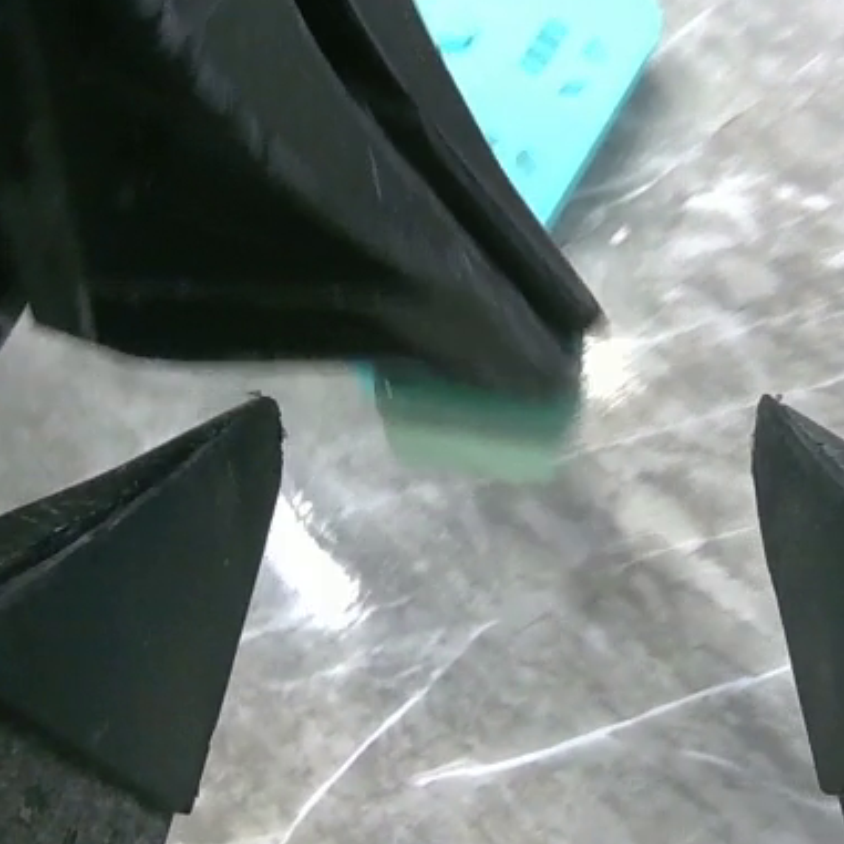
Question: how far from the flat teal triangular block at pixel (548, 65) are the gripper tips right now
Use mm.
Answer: around 151 mm

